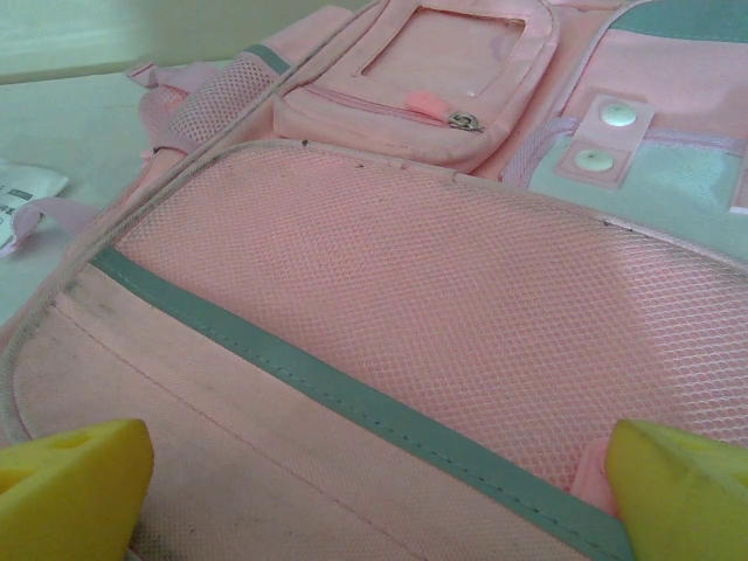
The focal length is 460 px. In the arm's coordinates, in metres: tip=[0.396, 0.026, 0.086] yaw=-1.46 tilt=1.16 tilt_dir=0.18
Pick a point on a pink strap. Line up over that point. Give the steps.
Pink strap: pixel (74, 215)
Where the gripper would land: (385, 463)
Gap right in the picture ≈ -0.186 m
Gap up in the picture ≈ 0.158 m
Picture right, in the arm's axes = (cos(yaw), sin(yaw)) = (cos(-1.46), sin(-1.46)) = (0.111, -0.994)
Picture up, in the arm's axes = (-sin(yaw), cos(yaw)) = (0.994, 0.111)
Move = gap right * picture right + gap up * picture up = -0.186 * (0.111, -0.994) + 0.158 * (0.994, 0.111) = (0.136, 0.202) m
Target = tip + move = (0.396, 0.026) + (0.136, 0.202) = (0.532, 0.228) m
Distance to move = sqrt(0.136^2 + 0.202^2) = 0.244 m
Lined up already (within 0.02 m)? 0.244 >= 0.02, so no
